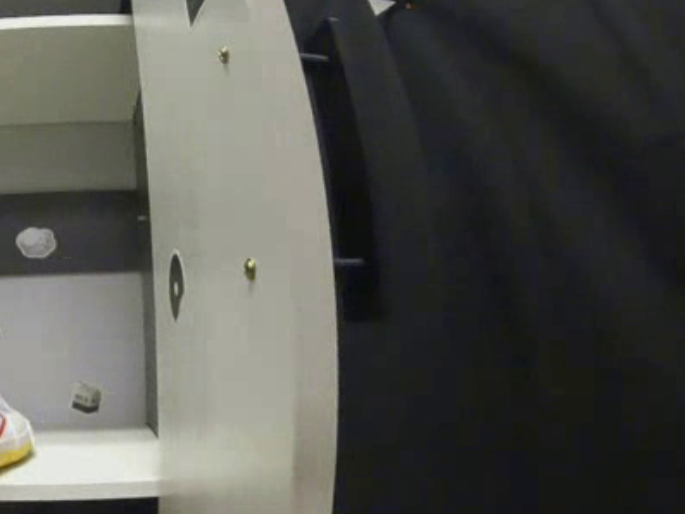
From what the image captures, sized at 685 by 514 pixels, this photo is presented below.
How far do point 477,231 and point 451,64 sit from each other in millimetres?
380

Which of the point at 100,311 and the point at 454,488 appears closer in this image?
the point at 100,311

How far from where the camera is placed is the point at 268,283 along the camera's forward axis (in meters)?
0.181

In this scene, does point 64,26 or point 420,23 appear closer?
point 64,26

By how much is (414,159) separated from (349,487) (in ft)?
2.187

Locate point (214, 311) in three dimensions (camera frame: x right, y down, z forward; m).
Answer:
(-0.057, 0.027, 0.239)

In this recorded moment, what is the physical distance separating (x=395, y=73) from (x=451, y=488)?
0.891 m

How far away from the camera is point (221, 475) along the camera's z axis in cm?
21.9

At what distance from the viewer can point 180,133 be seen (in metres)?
0.299

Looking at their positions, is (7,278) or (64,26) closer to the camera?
(64,26)

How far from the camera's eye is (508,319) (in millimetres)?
919

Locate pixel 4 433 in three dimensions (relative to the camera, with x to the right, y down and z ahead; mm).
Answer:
(-261, 161, 354)

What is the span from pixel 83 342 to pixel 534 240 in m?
0.731

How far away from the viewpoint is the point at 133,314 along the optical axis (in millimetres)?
640

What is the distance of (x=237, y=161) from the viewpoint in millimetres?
207

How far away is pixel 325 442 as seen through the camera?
158 mm

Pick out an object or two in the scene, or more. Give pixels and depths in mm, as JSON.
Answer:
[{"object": "shelf", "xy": [69, 464], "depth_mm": 390}]

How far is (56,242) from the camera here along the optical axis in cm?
61.4
